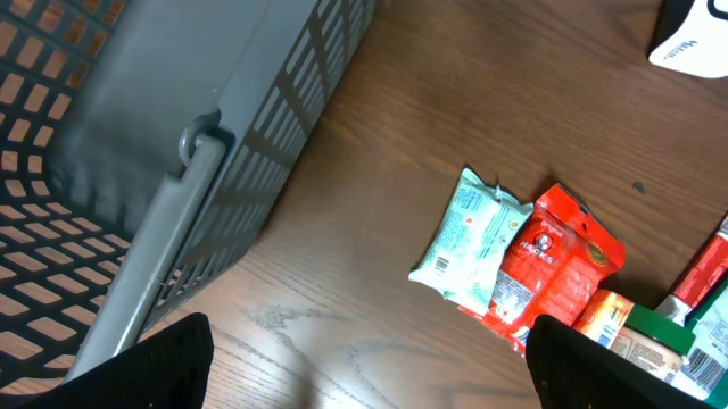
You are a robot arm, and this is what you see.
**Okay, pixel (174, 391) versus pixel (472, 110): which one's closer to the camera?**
pixel (174, 391)

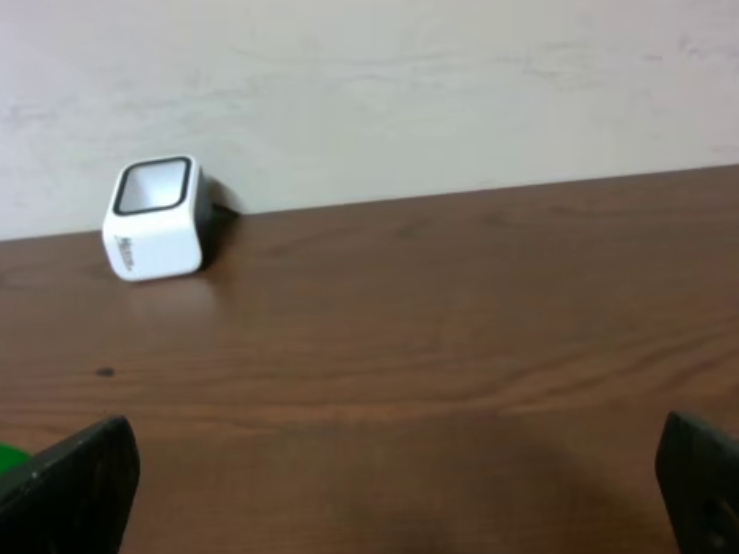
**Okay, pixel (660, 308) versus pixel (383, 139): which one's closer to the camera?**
pixel (660, 308)

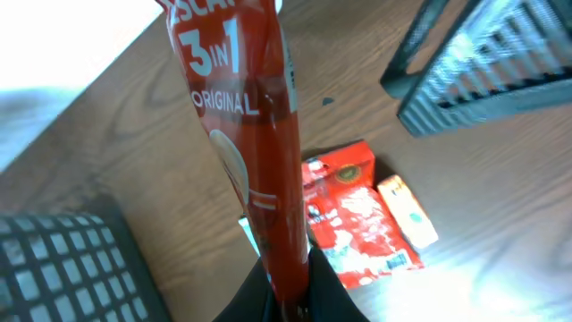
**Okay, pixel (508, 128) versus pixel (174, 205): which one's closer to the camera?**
pixel (508, 128)

